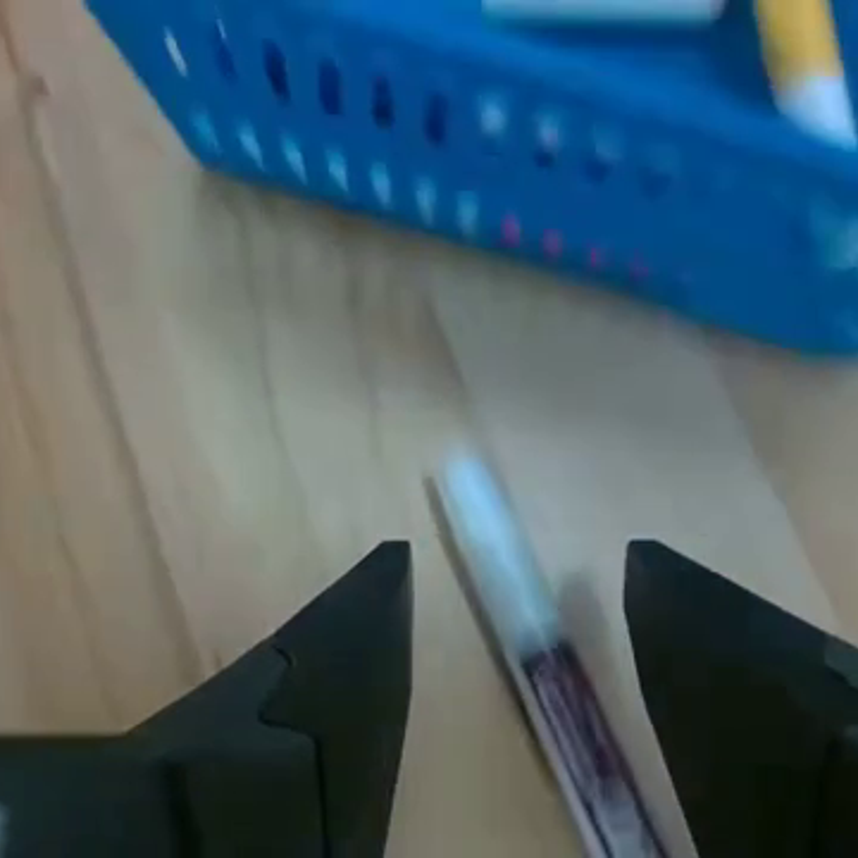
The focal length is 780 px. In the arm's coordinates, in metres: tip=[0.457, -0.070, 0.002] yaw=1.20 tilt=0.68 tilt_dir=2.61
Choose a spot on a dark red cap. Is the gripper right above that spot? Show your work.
Dark red cap: pixel (580, 725)
Where the gripper would land: (504, 575)
Gap right in the image ≈ 0.011 m
Gap up in the image ≈ -0.022 m
Image right, in the arm's axes = (cos(yaw), sin(yaw)) = (cos(1.20), sin(1.20)) = (0.362, 0.932)
Image up, in the arm's axes = (-sin(yaw), cos(yaw)) = (-0.932, 0.362)
Move = gap right × image right + gap up × image up = 0.011 × (0.362, 0.932) + (-0.022) × (-0.932, 0.362) = (0.024, 0.002) m
New position = tip + move = (0.457, -0.070) + (0.024, 0.002) = (0.481, -0.068) m
Distance to move = √(0.024² + 0.002²) = 0.024 m
Lined up (within 0.02 m)? 0.024 ≥ 0.02, so no
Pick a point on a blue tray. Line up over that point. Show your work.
Blue tray: pixel (682, 191)
Where the gripper would land: (504, 575)
Gap right in the image ≈ 0.016 m
Gap up in the image ≈ 0.044 m
Image right, in the arm's axes = (cos(yaw), sin(yaw)) = (cos(1.20), sin(1.20)) = (0.362, 0.932)
Image up, in the arm's axes = (-sin(yaw), cos(yaw)) = (-0.932, 0.362)
Move = gap right × image right + gap up × image up = 0.016 × (0.362, 0.932) + 0.044 × (-0.932, 0.362) = (-0.035, 0.031) m
New position = tip + move = (0.457, -0.070) + (-0.035, 0.031) = (0.422, -0.039) m
Distance to move = √((-0.035)² + 0.031²) = 0.047 m
Lined up to begin with (within 0.02 m)? 0.047 ≥ 0.02, so no
